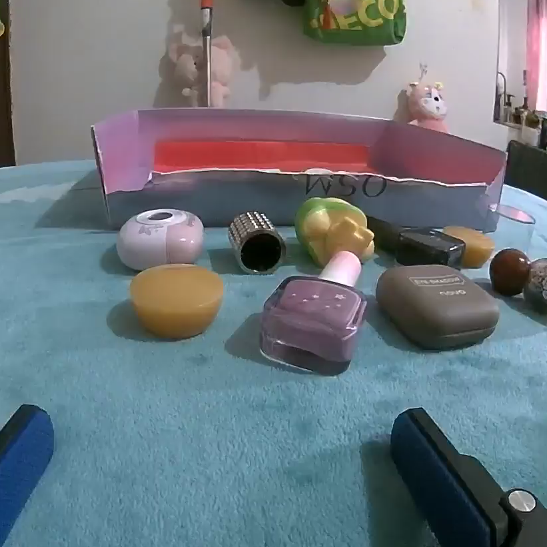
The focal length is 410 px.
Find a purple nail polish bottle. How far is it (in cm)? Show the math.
Position in the image: (314, 326)
Opposite edges: (269, 296), (363, 320)
Size in the image = sqrt((363 - 269)^2 + (320 - 296)^2) = 97 px
Physical size ≈ 3.5 cm
Distance = focal length * physical size / size in the image = 410 * 3.5 / 97 = 14.8 cm
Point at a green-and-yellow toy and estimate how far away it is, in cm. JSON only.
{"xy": [335, 229], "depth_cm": 19.9}
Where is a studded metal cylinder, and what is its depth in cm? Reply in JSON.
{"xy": [257, 240], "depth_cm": 20.5}
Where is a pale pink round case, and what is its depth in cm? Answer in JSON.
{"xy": [160, 237], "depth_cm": 19.7}
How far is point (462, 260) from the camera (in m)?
0.219
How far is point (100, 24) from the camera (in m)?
1.082
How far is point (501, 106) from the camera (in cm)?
117.1
